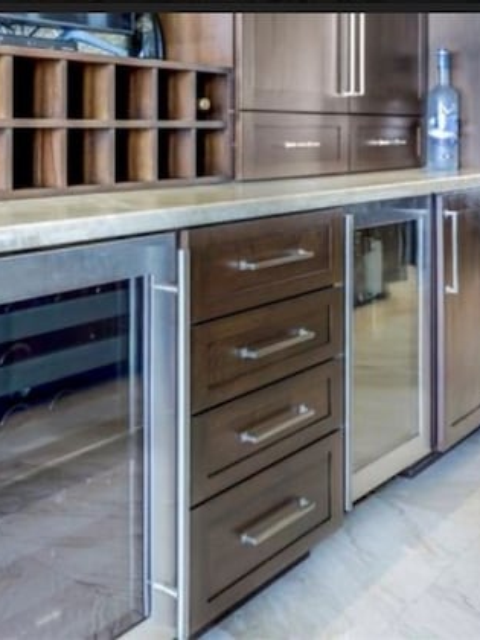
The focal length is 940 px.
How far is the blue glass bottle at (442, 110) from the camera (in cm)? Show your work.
Endpoints: (442, 47), (442, 171)
Actual span ≈ 36.4 cm
Span in the image = 171 − 47 = 124 px
Depth = focal length × actual span ÷ span in the image = 940 × 36.4 ÷ 124 = 275.9 cm
